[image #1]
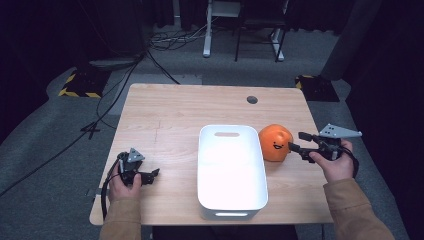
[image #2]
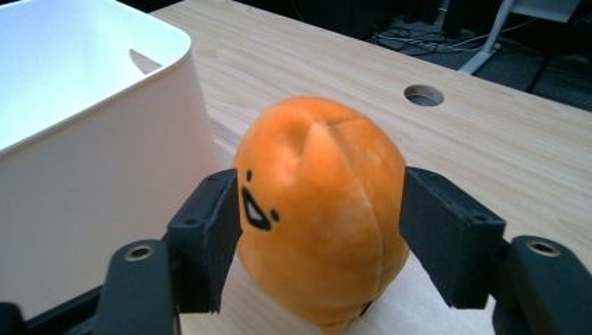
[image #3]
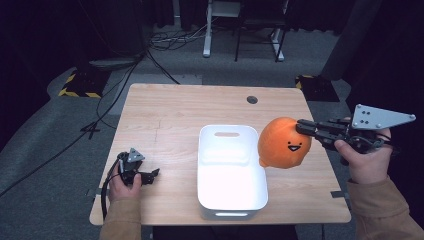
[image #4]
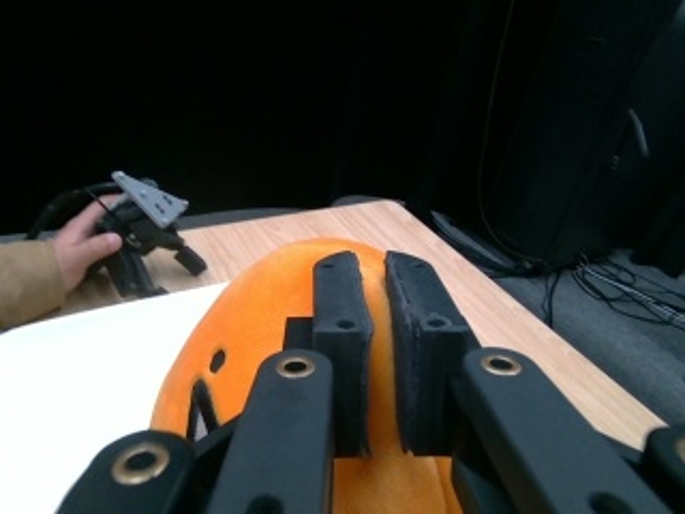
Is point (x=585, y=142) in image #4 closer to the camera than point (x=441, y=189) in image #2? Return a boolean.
false
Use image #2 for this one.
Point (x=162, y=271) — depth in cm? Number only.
5.8
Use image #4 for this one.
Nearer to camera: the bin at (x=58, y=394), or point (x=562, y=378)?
bin at (x=58, y=394)
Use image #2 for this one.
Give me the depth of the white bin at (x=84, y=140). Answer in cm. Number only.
14.1
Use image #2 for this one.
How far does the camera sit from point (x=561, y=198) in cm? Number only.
27.7
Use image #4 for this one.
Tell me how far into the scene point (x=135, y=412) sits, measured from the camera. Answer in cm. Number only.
38.7
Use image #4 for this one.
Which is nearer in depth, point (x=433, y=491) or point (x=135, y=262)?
point (x=433, y=491)
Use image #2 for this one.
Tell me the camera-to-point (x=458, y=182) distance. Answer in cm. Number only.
29.3
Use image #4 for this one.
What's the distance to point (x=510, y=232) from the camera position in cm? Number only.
183.3
